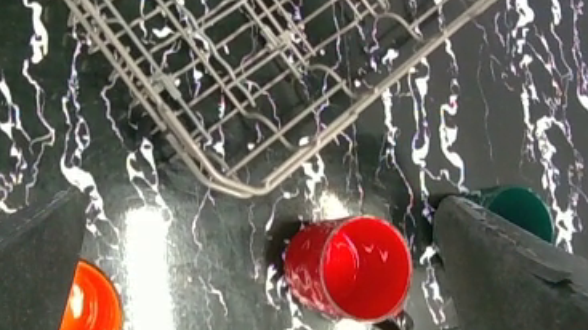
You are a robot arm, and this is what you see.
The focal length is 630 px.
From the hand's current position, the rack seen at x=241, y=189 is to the left.
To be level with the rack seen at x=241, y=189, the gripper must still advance 19 cm.
